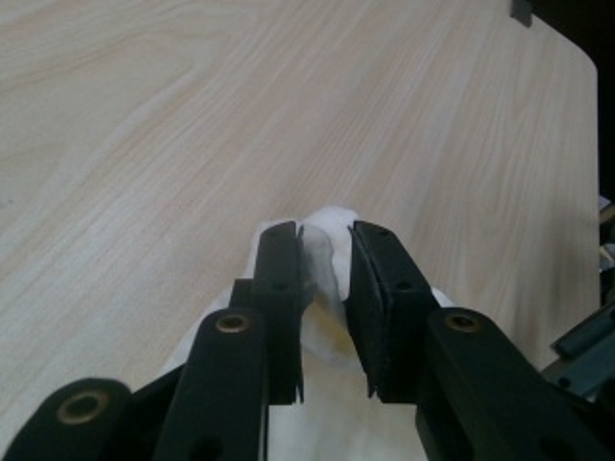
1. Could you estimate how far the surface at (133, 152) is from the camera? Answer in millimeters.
About 151 mm.
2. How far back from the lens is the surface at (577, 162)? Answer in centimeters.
About 28.4 cm from the camera.
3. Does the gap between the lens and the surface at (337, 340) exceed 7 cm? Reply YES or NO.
YES
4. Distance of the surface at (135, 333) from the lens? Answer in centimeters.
I'd estimate 12.2 cm.
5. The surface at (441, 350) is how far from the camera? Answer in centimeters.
6.6 cm, roughly.
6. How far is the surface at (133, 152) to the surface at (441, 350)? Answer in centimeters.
That's roughly 13.0 cm.
